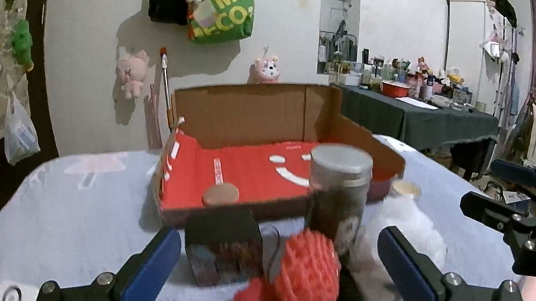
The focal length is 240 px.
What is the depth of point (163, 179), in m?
0.285
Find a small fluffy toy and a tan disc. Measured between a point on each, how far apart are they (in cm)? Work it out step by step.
Small fluffy toy: at (131, 69), depth ≈ 100.1 cm
Tan disc: at (224, 192), depth ≈ 34.2 cm
Offset across the image ≈ 85.0 cm
Depth offset = 100.1 - 34.2 = 65.9 cm
Distance = sqrt(offset across the image^2 + depth offset^2) = sqrt(85.0^2 + 65.9^2) = 107.6 cm
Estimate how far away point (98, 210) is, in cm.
28.7
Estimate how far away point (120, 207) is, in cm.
30.3
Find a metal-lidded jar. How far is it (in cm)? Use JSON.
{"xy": [341, 169], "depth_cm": 18.4}
